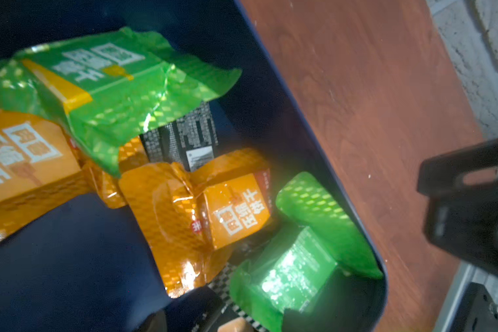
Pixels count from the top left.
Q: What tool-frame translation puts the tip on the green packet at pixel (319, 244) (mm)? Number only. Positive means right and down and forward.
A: [51, -9, 35]
